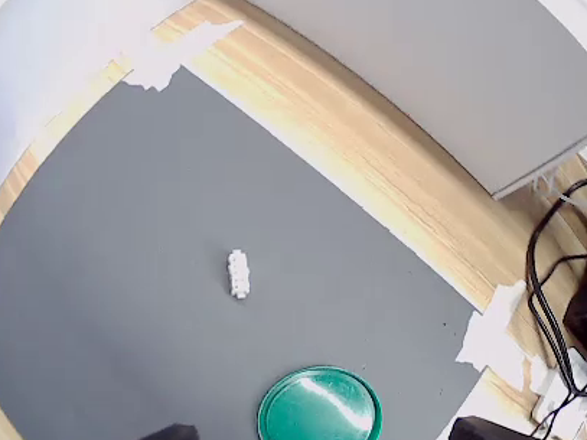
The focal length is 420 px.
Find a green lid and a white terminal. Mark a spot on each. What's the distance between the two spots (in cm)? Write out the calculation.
Green lid: pixel (319, 419), depth ≈ 24.8 cm
White terminal: pixel (240, 274), depth ≈ 25.7 cm
Difference in the image plane ≈ 11.3 cm
Depth difference = 25.7 − 24.8 = 0.9 cm
Total distance = √(difference in the image plane² + depth difference²) = √(11.3² + 0.9²) = 11.3 cm
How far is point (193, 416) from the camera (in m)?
0.233
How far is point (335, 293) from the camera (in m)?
0.281
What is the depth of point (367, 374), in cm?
26.8
